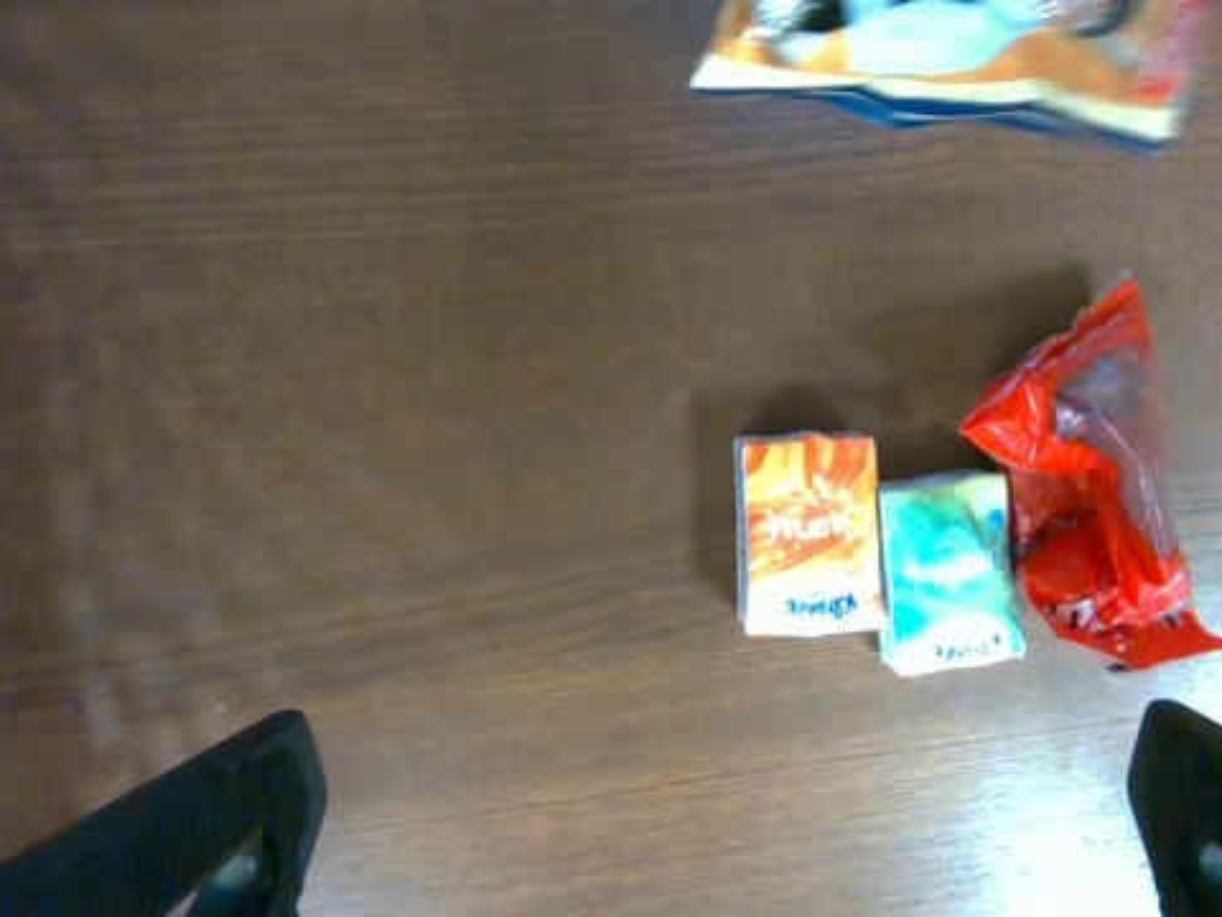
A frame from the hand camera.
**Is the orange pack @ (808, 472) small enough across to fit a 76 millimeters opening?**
yes

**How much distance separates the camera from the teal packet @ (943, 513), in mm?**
about 316 millimeters

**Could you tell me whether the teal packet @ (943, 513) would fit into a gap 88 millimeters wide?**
yes

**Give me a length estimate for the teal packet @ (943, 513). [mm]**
about 74 millimeters

